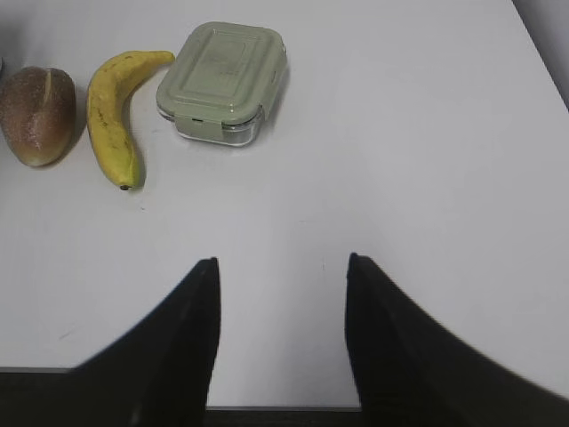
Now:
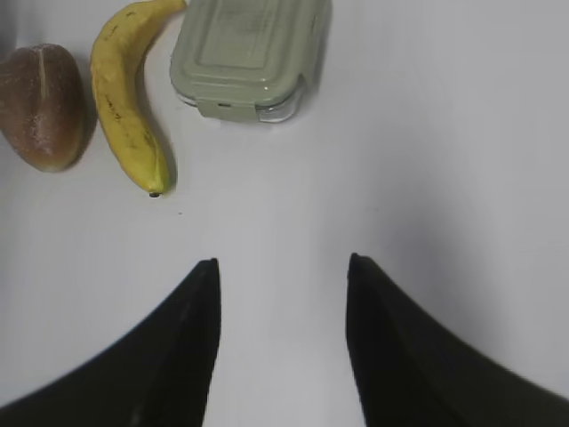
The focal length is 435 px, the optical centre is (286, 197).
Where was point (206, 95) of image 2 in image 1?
[184, 111]
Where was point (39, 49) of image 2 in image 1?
[47, 69]
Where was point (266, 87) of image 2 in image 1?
[232, 110]
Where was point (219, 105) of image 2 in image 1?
[193, 120]
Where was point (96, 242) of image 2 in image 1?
[62, 227]
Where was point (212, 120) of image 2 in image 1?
[183, 140]
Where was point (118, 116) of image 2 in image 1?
[105, 124]
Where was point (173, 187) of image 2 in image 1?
[141, 187]
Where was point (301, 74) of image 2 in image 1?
[261, 105]
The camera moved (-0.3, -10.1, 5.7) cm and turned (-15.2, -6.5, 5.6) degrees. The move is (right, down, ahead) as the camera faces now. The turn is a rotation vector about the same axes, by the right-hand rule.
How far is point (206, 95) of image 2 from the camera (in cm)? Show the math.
Same point in image 1: (184, 111)
Lens distortion: small
Without the rotation = (184, 111) rotated by (15.2, 6.5, -5.6) degrees = (214, -6)
Disparity in y = -6 − 95 = -101 px
Pixels from centre = -6 − 197 = -203 px
Depth = (focal length × move down − pixels from centre × move ahead) / disparity = (435 × (-10.1) − (-203) × 5.7) / (-101) = (-4393.5 − (-1157.1)) / (-101) = -3236.4 / (-101) = 32.0 cm
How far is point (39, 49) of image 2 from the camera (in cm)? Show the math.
Same point in image 1: (47, 69)
Lens distortion: small
Without the rotation = (47, 69) rotated by (15.2, 6.5, -5.6) degrees = (68, -34)
Disparity in y = -34 − 49 = -83 px
Pixels from centre = -34 − 197 = -231 px
Depth = (focal length × move down − pixels from centre × move ahead) / disparity = (435 × (-10.1) − (-231) × 5.7) / (-83) = (-4393.5 − (-1316.7)) / (-83) = -3076.8 / (-83) = 37.1 cm
